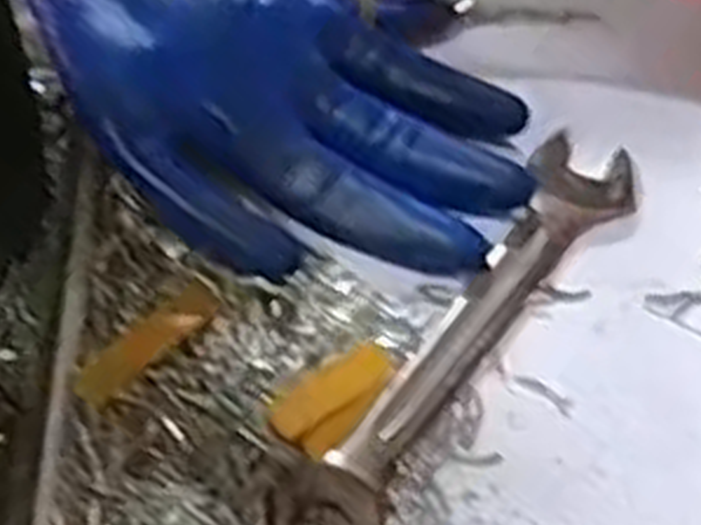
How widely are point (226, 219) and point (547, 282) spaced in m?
0.110

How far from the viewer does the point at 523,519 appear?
1.444 feet

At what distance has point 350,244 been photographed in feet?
1.573

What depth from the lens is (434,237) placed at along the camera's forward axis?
471 millimetres

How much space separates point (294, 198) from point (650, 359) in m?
0.132

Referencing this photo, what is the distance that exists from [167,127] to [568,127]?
0.464ft

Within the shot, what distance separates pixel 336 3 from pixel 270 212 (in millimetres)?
74

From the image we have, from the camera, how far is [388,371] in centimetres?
45.9

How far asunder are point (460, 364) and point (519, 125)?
90 mm

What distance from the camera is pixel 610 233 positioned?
0.482m

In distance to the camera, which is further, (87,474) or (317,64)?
(317,64)

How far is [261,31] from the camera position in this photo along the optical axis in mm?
473

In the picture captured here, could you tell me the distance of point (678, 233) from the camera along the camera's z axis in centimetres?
48.9

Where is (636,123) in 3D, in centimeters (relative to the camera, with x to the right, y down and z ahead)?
(10.4, -5.1, 50.5)

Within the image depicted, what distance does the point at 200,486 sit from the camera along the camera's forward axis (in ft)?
1.428

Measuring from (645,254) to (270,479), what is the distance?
15.1cm

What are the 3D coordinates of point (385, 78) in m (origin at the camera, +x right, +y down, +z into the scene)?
(0.012, -0.064, 0.493)

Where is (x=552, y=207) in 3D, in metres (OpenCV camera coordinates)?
(0.069, -0.019, 0.481)

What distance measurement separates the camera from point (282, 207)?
480mm
